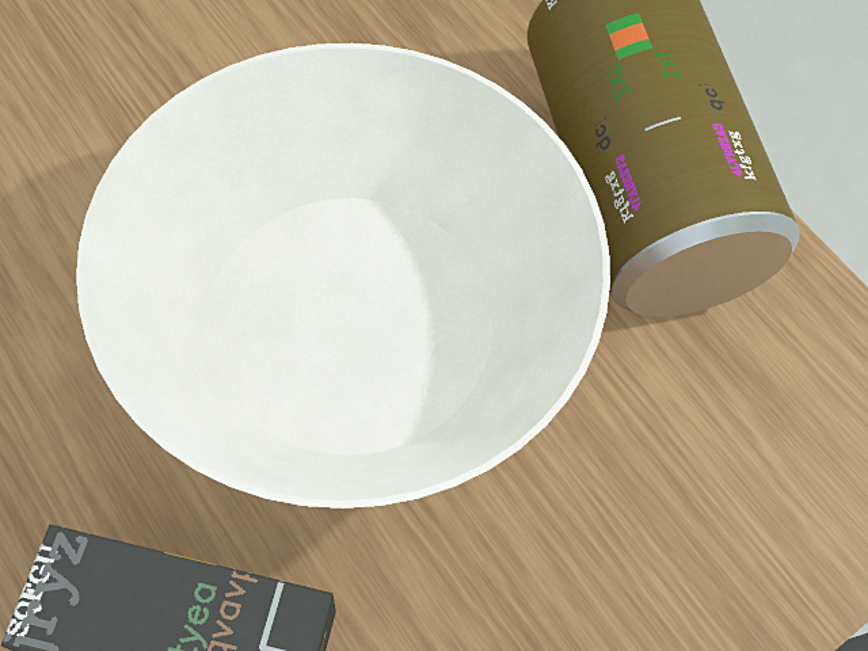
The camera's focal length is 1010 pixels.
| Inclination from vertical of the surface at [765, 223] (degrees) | 41 deg |
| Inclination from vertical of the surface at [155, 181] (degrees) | 30 deg |
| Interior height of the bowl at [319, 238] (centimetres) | 5 centimetres |
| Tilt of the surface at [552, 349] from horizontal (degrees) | 59 deg |
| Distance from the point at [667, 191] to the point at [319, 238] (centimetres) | 13 centimetres |
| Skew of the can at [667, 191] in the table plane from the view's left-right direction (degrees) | 77 deg |
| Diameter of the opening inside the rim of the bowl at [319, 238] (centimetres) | 16 centimetres |
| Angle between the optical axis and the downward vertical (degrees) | 26 deg |
